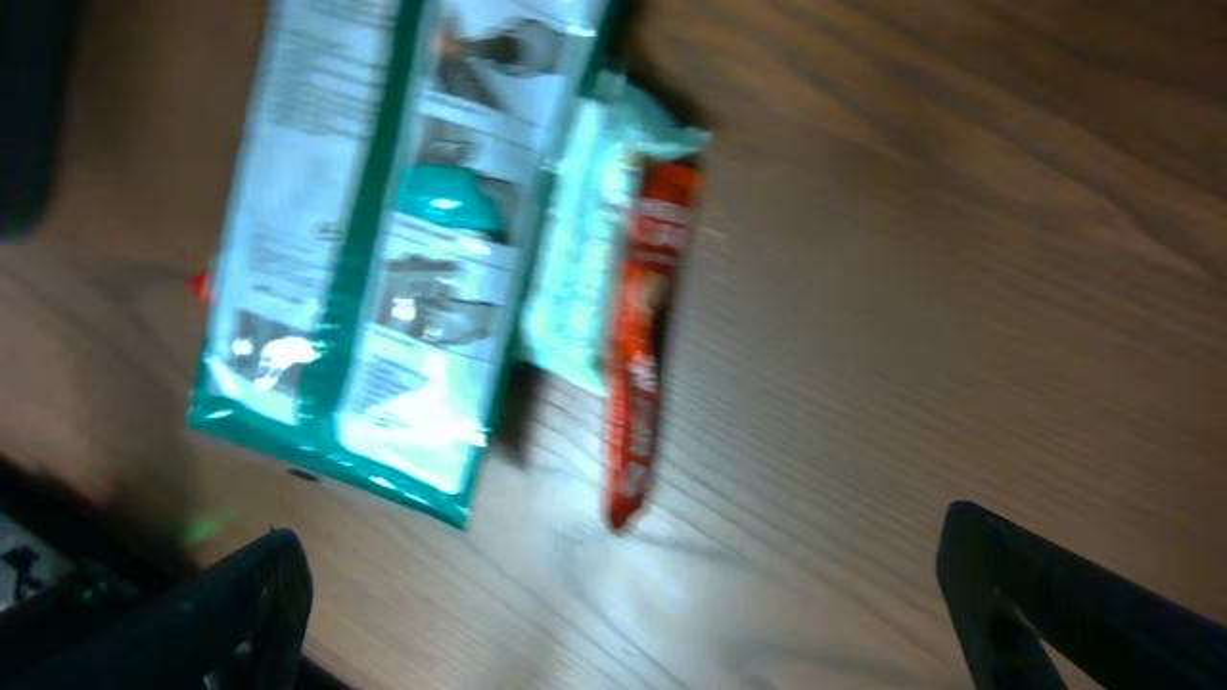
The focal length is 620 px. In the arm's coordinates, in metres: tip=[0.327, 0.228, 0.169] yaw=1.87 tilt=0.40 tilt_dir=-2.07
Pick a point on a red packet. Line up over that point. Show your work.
Red packet: at (671, 179)
Going straight down, the gripper lands at: (730, 365)
Offset right in the picture ≈ -0.024 m
Offset up in the picture ≈ 0.076 m
Picture right, in the arm's axes = (cos(yaw), sin(yaw)) = (cos(1.87), sin(1.87)) = (-0.295, 0.956)
Picture up, in the arm's axes = (-sin(yaw), cos(yaw)) = (-0.956, -0.295)
Move = offset right · picture right + offset up · picture up = -0.024 · (-0.295, 0.956) + 0.076 · (-0.956, -0.295) = (-0.066, -0.045) m
New position = tip + move = (0.327, 0.228) + (-0.066, -0.045) = (0.261, 0.183) m
Distance to move = √((-0.066)² + (-0.045)²) = 0.080 m
Lined up before moving (within 0.02 m)? 0.080 ≥ 0.02, so no
